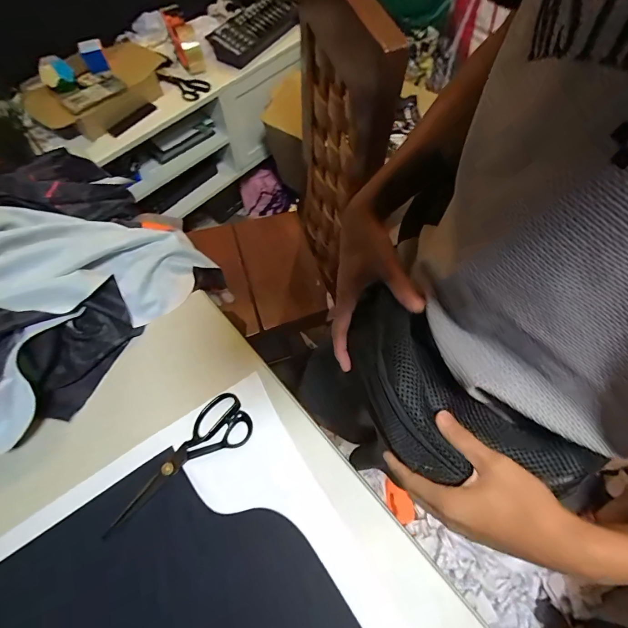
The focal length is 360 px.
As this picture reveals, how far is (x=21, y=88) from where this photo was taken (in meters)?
0.97

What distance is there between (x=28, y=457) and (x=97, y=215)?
42.0cm

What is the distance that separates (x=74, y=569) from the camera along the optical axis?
18.10 inches

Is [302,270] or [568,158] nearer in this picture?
[568,158]

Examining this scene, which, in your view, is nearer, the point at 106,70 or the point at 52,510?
the point at 52,510

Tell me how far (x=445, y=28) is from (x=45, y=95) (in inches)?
46.30

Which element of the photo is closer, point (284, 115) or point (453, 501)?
point (453, 501)

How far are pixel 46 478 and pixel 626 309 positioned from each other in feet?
2.34

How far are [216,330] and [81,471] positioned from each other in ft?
1.00

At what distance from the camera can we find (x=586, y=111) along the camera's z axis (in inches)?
6.32

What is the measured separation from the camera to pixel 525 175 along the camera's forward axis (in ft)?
0.63

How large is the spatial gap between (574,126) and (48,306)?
2.072ft

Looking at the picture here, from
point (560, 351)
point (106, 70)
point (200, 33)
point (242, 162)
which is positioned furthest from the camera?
point (242, 162)

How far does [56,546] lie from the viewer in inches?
18.68

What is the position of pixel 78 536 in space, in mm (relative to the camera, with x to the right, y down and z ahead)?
(-313, 296, 478)

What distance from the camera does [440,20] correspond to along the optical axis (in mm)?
1083

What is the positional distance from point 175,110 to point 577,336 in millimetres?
1170

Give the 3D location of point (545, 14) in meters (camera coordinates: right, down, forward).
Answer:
(0.110, -0.143, 0.171)

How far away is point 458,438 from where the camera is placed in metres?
0.30

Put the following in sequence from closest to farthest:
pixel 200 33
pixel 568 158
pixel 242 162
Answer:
pixel 568 158 → pixel 200 33 → pixel 242 162

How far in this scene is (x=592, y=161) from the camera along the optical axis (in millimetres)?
164

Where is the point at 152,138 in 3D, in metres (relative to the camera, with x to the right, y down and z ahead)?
(-0.472, -0.512, 1.048)

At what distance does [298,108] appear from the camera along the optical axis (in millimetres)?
1260
